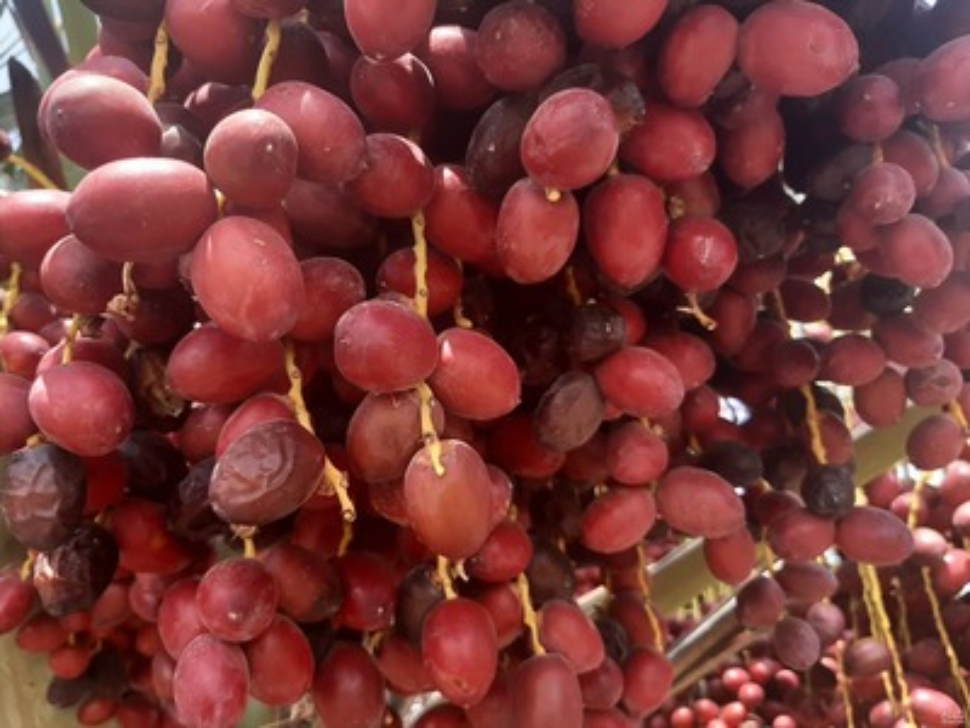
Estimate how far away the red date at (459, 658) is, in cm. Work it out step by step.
Opposite edges: (460, 596), (460, 706)
Real span: about 4.3 cm
Span in the image = 706 - 596 = 110 px
Focal length: about 730 px
Distance from the camera = focal length * real span / span in the image = 730 * 4.3 / 110 = 28.5 cm
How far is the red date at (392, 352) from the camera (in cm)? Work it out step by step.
Opposite edges: (333, 347), (438, 347)
Real span: about 3.3 cm
Span in the image = 438 - 333 = 105 px
Distance from the camera = focal length * real span / span in the image = 730 * 3.3 / 105 = 22.9 cm
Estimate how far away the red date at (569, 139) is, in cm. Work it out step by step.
Opposite edges: (570, 88), (570, 190)
Real span: about 3.2 cm
Span in the image = 190 - 88 = 102 px
Distance from the camera = focal length * real span / span in the image = 730 * 3.2 / 102 = 22.9 cm
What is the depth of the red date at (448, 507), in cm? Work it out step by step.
Opposite edges: (451, 438), (452, 562)
Real span: about 4.0 cm
Span in the image = sqrt((452 - 451)^2 + (562 - 438)^2) = 124 px
Distance from the camera = focal length * real span / span in the image = 730 * 4.0 / 124 = 23.5 cm
